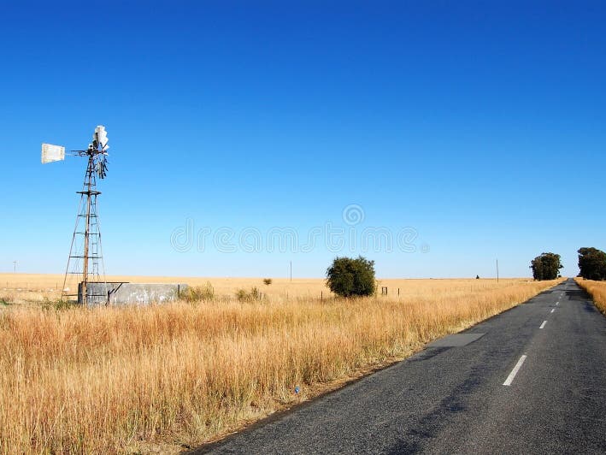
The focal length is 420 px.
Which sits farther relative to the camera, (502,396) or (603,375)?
(603,375)

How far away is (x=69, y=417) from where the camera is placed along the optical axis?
516 centimetres

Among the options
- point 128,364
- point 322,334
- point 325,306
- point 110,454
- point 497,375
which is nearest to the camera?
point 110,454

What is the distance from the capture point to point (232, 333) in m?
12.2

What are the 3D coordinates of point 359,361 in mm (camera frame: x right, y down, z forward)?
(1355, 3226, 10061)

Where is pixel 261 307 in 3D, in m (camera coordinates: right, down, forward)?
(-1.58, 3.04, 15.80)

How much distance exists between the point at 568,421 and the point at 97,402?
6.42 meters

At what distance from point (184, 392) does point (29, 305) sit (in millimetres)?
13814

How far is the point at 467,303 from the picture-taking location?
23.0 metres

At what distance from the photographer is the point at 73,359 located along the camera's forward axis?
911cm

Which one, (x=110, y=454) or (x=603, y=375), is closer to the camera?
(x=110, y=454)

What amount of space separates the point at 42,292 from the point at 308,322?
114ft

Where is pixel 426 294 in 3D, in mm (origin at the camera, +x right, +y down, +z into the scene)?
(10505, 5770, 35789)

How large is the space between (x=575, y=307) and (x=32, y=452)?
3161 centimetres

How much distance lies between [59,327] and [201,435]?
285 inches

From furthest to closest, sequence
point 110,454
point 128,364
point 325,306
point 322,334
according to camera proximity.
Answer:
point 325,306 > point 322,334 > point 128,364 > point 110,454

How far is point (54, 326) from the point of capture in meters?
10.7

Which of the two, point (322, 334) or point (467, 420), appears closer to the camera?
point (467, 420)

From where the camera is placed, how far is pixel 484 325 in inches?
706

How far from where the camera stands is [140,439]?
5267 mm

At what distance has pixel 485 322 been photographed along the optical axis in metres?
19.4

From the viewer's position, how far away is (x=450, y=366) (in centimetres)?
943

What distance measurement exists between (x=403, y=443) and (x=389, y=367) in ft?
15.3
